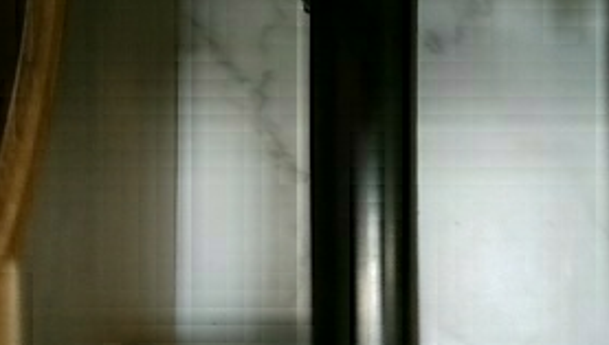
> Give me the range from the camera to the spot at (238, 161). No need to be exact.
Seen from the camera, the spot at (238, 161) lies at a depth of 0.21 metres.
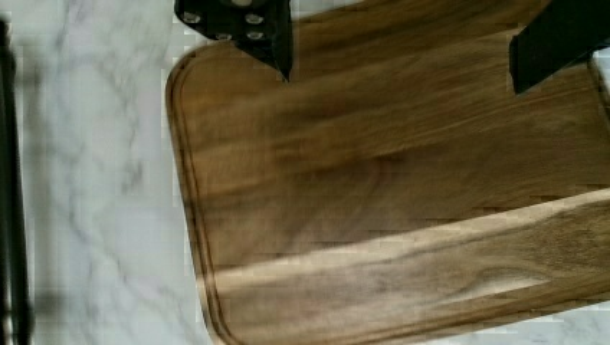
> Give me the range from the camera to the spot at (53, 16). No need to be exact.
Seen from the camera, the spot at (53, 16) lies at a depth of 0.46 metres.
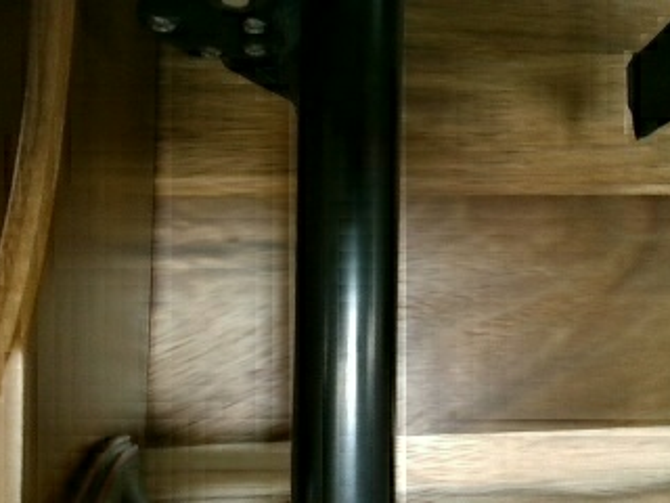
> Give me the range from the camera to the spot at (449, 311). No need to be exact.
Seen from the camera, the spot at (449, 311) lies at a depth of 0.20 metres.
